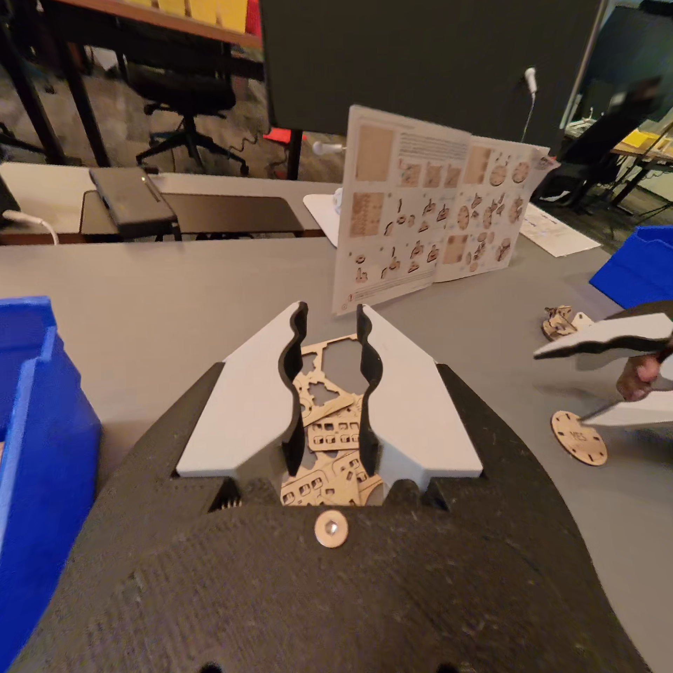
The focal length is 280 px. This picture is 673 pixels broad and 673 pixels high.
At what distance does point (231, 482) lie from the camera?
6.2 cm

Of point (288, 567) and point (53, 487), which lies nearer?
point (288, 567)

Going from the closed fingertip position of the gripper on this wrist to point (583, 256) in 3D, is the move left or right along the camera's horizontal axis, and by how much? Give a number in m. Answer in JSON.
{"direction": "right", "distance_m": 0.514}

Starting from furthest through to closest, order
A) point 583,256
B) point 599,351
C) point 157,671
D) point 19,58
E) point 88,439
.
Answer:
point 19,58 > point 583,256 > point 599,351 > point 88,439 > point 157,671

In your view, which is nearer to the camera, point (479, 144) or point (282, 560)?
point (282, 560)

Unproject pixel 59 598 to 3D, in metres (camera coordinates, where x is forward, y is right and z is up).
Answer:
(0.045, -0.044, -0.042)

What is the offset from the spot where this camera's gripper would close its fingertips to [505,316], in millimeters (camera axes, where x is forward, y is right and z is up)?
(229, 228, 13)

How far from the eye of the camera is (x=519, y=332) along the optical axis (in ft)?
1.20

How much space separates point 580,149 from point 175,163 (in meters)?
2.55

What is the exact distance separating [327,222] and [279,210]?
2.92 inches

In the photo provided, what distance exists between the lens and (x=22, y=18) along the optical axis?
6.606 ft

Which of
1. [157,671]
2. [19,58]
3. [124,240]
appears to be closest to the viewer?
[157,671]

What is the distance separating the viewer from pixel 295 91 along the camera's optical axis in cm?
22.3

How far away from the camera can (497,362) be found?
318mm

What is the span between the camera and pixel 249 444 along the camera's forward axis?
6.9 cm

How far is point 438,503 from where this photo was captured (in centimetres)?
6.2

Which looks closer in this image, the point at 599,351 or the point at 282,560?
the point at 282,560

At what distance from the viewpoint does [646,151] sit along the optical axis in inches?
106.50

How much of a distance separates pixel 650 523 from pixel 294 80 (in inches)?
18.11

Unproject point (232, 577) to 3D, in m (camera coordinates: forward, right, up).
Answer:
(0.044, -0.016, -0.038)

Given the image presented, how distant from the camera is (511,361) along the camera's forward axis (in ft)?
1.07

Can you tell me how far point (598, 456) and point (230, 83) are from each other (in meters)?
2.27

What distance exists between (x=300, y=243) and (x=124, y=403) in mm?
271

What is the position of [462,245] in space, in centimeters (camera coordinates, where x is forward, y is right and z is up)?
(38.4, 17.1, 12.4)

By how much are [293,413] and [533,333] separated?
402 millimetres

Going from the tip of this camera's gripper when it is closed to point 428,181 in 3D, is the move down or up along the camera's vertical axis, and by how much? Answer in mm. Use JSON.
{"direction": "up", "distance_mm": 142}

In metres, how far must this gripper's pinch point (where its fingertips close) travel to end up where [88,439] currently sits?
0.16
